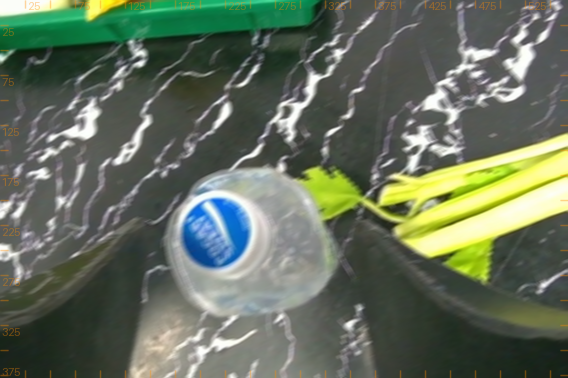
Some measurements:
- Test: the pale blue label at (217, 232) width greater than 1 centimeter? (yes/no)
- yes
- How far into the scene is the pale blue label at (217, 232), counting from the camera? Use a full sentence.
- From where the picture was taken, the pale blue label at (217, 232) is about 14.9 centimeters away.
